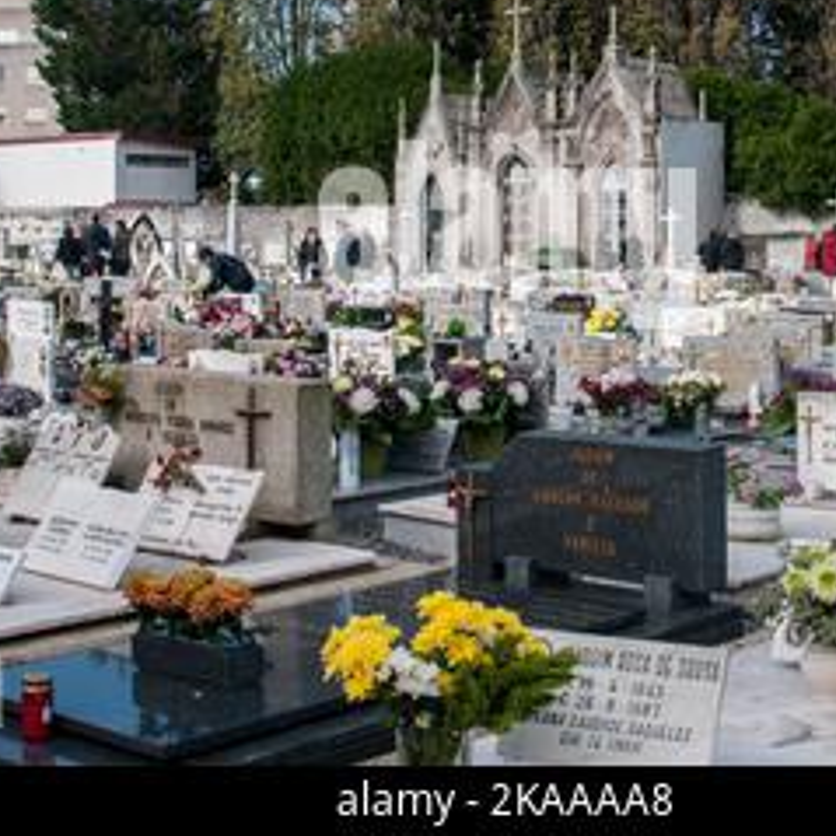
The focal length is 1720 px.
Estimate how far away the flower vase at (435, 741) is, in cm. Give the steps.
Opposite edges: (396, 744), (465, 744)
Actual size ≈ 22.8 cm
Size in the image = 465 - 396 = 69 px
Distance from the camera = focal length × actual size / size in the image = 1720 × 22.8 / 69 = 568.3 cm
